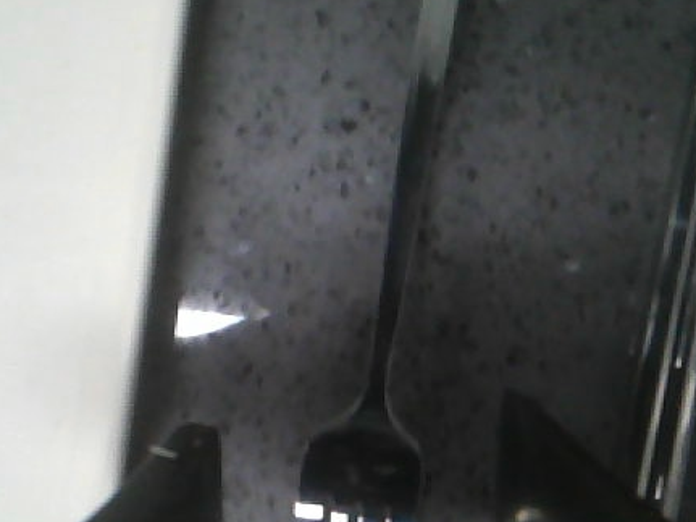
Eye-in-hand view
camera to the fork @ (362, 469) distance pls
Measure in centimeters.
The fork @ (362, 469) sits about 16 cm away.
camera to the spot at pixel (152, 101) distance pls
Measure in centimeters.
The spot at pixel (152, 101) sits about 16 cm away.
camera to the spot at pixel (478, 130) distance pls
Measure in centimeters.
The spot at pixel (478, 130) sits about 16 cm away.
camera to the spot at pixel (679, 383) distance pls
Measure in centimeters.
The spot at pixel (679, 383) sits about 16 cm away.
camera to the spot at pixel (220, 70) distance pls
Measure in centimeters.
The spot at pixel (220, 70) sits about 16 cm away.
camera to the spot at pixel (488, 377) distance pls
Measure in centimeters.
The spot at pixel (488, 377) sits about 17 cm away.
